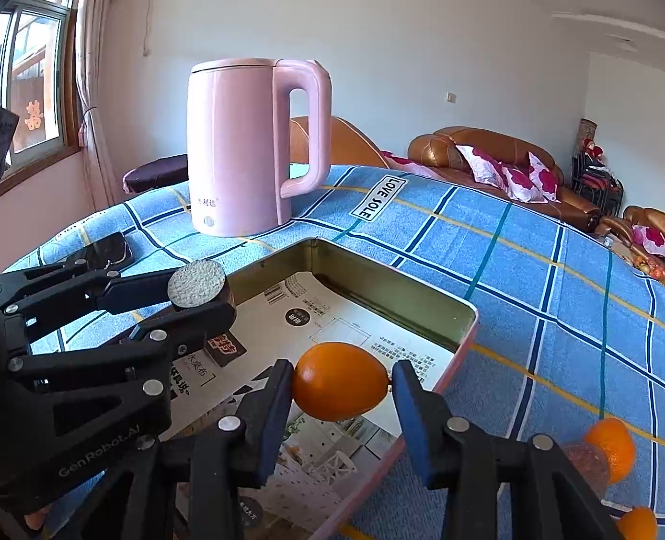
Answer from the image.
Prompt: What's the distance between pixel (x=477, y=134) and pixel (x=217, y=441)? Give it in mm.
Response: 2837 millimetres.

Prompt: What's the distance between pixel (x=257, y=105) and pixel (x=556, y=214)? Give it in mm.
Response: 2657 millimetres.

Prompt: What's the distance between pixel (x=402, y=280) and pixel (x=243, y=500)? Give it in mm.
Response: 171 millimetres.

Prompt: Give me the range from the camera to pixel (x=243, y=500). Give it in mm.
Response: 106 millimetres.

